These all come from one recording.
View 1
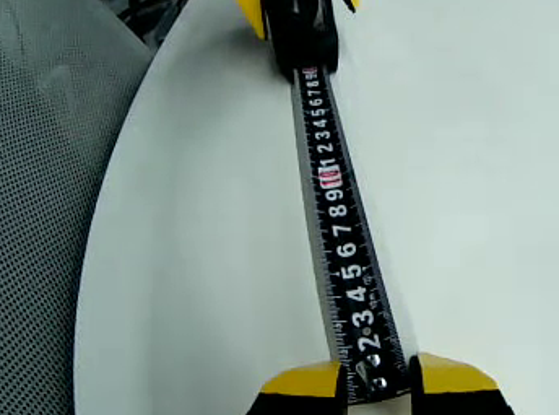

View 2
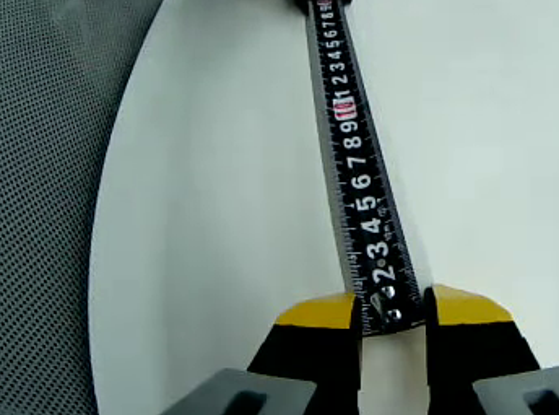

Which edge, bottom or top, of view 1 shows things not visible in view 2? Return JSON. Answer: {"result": "top"}
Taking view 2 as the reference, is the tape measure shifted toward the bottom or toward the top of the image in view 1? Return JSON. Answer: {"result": "toward the bottom"}
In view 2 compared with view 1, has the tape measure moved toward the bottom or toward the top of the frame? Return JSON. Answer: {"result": "toward the top"}
